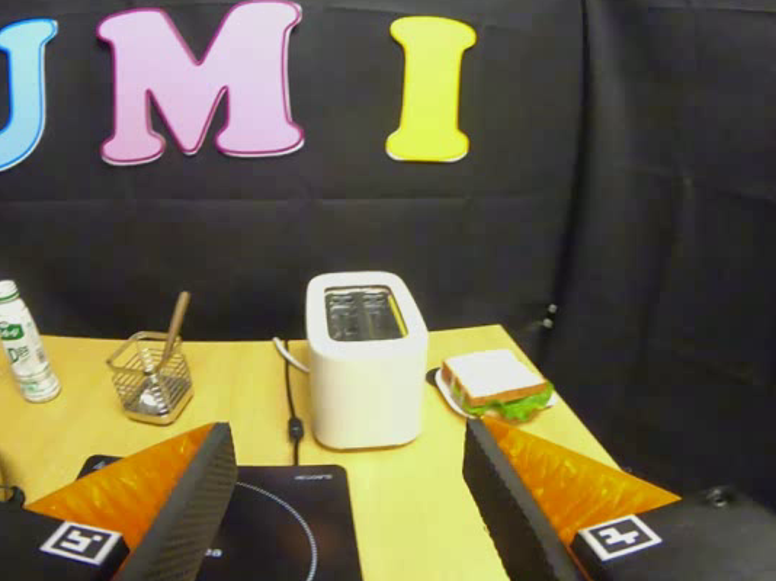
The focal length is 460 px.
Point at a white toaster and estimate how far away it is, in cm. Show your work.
Pixel: (368, 336)
Endpoints: (310, 360), (426, 360)
Size in the image = 426 - 310 = 116 px
Actual size ≈ 12.1 cm
Depth = focal length · actual size / size in the image = 460 · 12.1 / 116 = 48.0 cm
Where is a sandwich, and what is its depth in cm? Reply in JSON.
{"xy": [497, 387], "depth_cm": 52.4}
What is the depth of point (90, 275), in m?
0.849
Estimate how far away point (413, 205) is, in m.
0.988
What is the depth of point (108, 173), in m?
0.816
